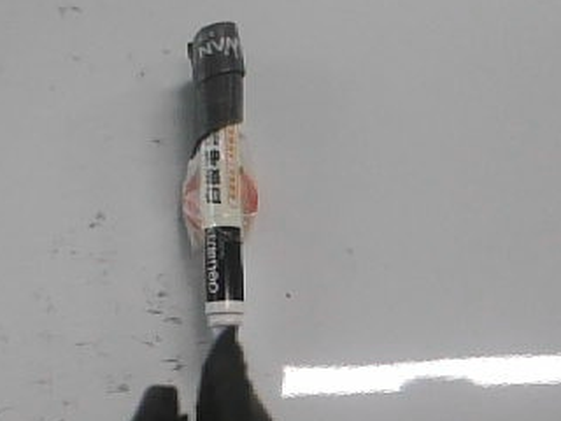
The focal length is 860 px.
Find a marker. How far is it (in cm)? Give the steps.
Pixel: (214, 49)
Edge pixels: (215, 25), (225, 327)
Size in the image = sqrt((225 - 215)^2 + (327 - 25)^2) = 302 px
Real size: about 11.5 cm
Depth = focal length * real size / size in the image = 860 * 11.5 / 302 = 32.7 cm
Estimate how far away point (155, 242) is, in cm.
34.3
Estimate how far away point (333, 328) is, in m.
0.334
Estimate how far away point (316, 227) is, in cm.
34.2
